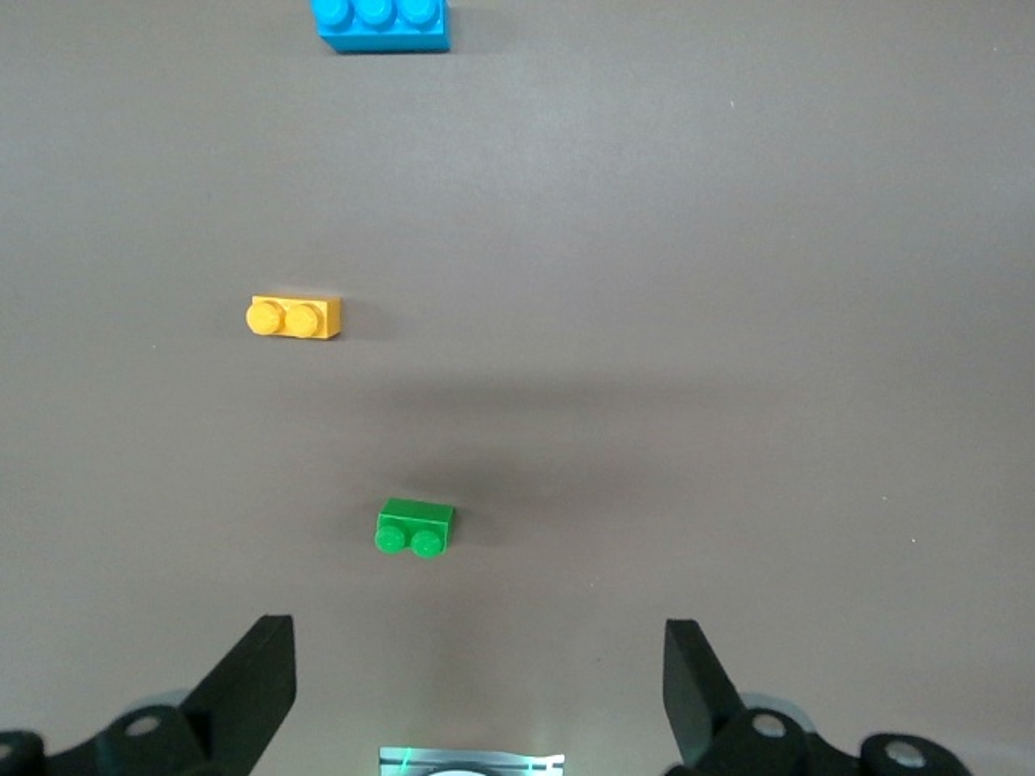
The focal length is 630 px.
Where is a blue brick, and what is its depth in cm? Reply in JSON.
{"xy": [353, 25], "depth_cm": 45.5}
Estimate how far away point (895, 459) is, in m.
0.567
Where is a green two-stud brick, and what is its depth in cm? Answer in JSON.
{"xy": [418, 526], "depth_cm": 54.4}
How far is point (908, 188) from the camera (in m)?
0.511
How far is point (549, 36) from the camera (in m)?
0.487
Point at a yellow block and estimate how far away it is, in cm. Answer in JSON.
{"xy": [275, 316], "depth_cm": 50.1}
